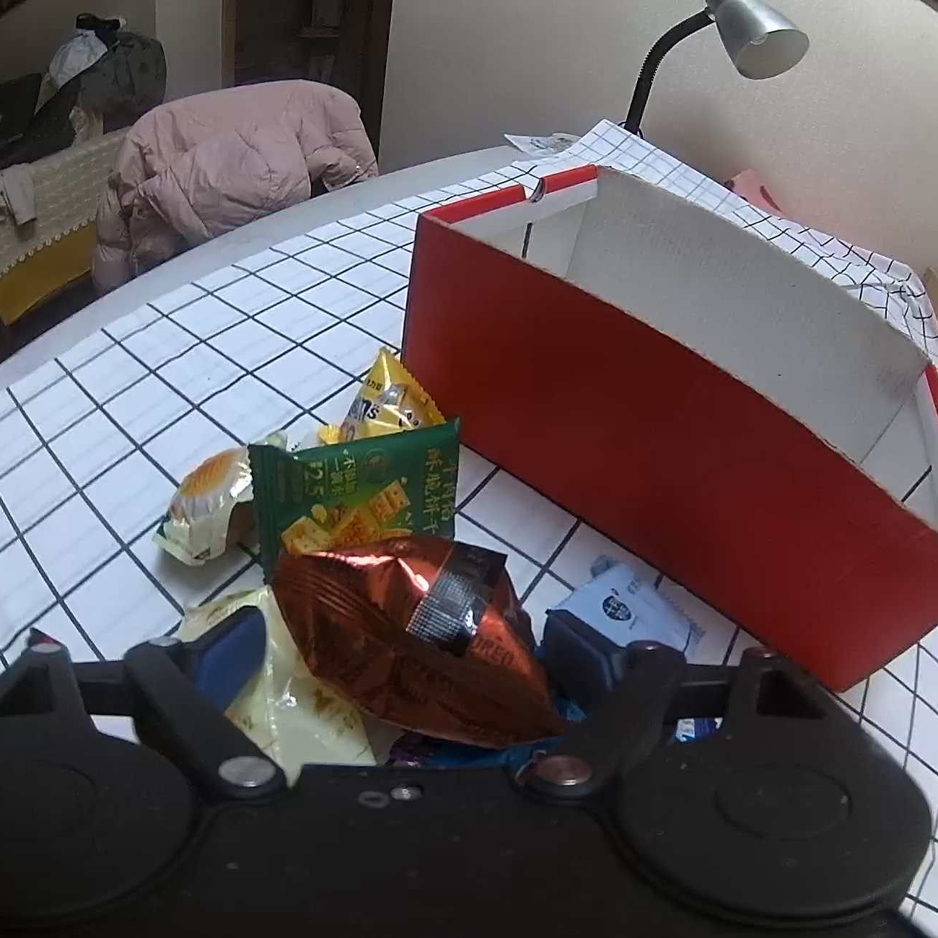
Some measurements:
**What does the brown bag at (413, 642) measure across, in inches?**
around 2.1 in

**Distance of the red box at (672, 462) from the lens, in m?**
around 0.188 m

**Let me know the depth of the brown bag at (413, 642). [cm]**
around 11.8 cm

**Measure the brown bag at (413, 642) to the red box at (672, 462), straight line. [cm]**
around 13.0 cm

